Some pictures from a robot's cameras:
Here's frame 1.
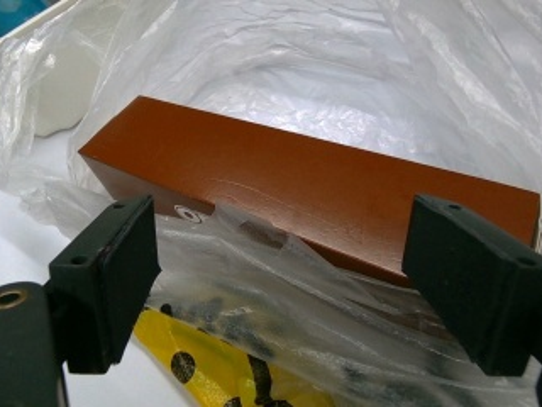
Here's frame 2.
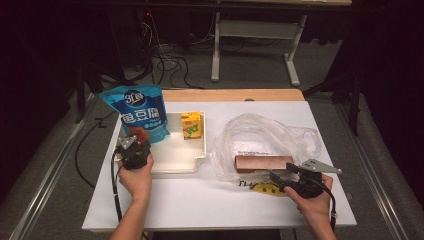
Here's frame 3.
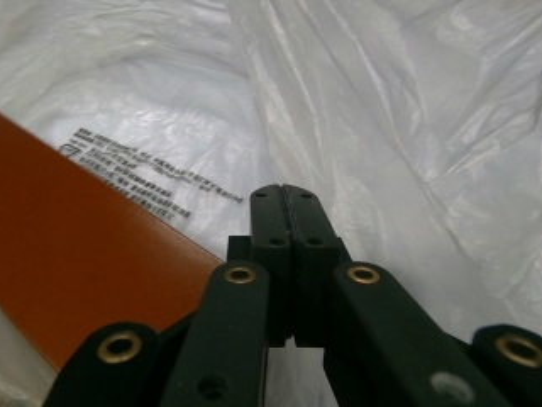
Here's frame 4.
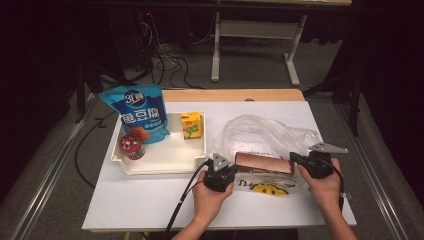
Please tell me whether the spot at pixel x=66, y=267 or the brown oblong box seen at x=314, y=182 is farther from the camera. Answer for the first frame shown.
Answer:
the brown oblong box seen at x=314, y=182
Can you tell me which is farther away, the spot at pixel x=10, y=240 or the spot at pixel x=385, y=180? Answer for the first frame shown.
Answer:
the spot at pixel x=10, y=240
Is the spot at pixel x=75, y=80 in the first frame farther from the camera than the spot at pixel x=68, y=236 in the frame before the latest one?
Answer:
yes
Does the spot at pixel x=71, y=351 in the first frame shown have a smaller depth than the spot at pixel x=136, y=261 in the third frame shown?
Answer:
yes
